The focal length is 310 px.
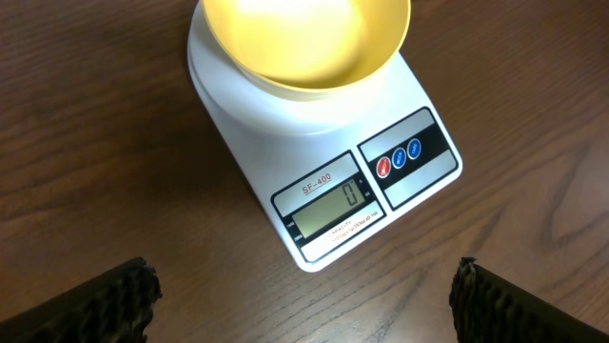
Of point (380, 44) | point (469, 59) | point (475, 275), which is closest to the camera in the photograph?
point (475, 275)

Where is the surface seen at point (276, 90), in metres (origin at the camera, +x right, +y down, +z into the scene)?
(-0.017, -0.046, 0.178)

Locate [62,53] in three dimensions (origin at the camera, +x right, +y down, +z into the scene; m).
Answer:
(-0.183, -0.088, 0.229)

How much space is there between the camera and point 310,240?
213 mm

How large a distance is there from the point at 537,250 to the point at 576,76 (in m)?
0.173

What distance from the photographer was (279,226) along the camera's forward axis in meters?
0.210

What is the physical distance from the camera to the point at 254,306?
0.217 meters

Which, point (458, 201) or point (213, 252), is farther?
point (458, 201)

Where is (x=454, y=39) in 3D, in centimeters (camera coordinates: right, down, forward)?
(13.5, -12.1, 28.1)

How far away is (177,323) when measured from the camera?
0.208 metres

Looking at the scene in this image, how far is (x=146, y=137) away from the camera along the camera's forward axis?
0.227m

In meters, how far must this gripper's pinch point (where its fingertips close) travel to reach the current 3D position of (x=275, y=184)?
0.121

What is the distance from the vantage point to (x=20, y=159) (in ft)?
0.697

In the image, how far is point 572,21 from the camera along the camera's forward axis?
30.4 centimetres

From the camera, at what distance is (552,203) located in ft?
0.870

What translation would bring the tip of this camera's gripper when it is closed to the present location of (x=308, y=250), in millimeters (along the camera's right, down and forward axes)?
(2, 20, 117)

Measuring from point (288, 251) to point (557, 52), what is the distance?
0.316 meters

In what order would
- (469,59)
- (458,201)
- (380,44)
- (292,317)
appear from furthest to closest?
(469,59) > (458,201) > (292,317) > (380,44)

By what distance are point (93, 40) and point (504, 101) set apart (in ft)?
1.138

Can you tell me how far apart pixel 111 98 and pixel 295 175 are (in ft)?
0.491

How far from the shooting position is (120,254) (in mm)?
211

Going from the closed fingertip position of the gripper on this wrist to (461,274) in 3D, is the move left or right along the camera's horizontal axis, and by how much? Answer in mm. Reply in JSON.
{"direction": "right", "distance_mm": 47}

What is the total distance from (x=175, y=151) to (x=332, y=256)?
13.8 centimetres

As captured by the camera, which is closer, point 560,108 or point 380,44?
point 380,44

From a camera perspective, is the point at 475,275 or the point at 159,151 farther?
the point at 159,151

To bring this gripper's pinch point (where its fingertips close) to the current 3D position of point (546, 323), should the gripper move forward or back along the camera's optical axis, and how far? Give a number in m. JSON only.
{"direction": "back", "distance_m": 0.034}

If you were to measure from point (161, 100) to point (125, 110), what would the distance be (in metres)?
0.027
